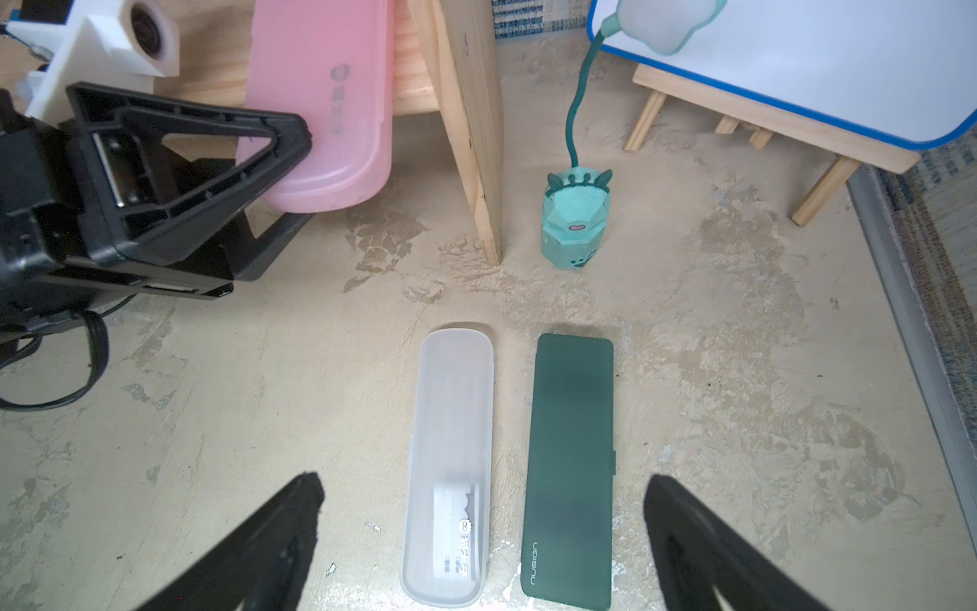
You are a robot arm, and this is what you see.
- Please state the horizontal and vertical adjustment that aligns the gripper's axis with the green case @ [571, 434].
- Go 7.6cm to the right and 14.1cm down.
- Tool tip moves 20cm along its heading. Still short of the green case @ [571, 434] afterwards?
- no
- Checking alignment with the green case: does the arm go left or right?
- Going by the photo, right.
